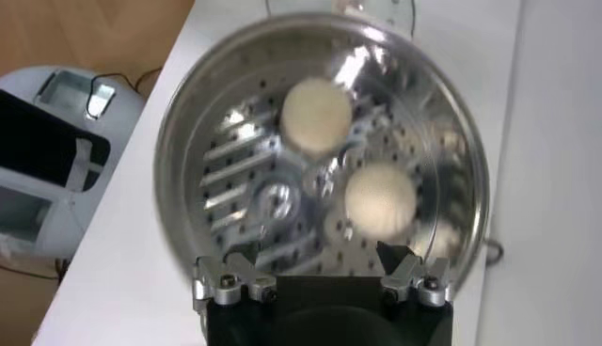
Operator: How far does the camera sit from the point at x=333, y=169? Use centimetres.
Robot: 34.1 centimeters
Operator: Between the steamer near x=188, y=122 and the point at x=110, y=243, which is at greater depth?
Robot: the point at x=110, y=243
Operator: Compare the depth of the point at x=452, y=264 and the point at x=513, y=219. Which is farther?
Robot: the point at x=513, y=219
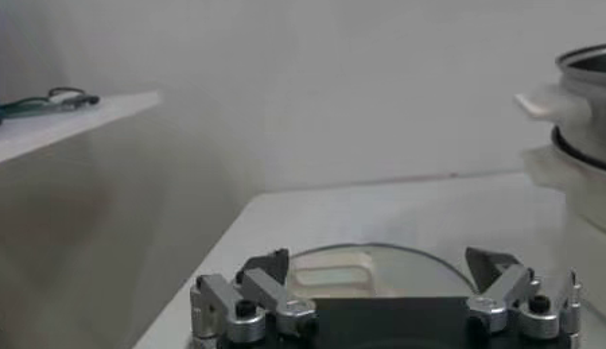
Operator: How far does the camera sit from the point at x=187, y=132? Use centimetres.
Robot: 80.1 centimeters
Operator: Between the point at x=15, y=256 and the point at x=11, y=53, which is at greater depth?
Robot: the point at x=15, y=256
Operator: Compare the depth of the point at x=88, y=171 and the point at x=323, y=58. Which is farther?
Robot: the point at x=88, y=171
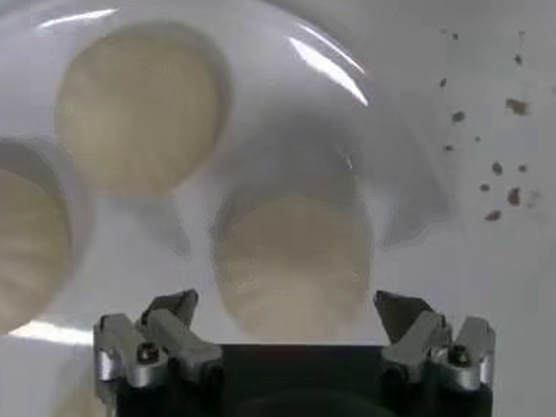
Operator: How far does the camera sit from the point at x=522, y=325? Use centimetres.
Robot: 29.0 centimeters
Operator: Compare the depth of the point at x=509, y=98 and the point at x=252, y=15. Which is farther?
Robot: the point at x=509, y=98
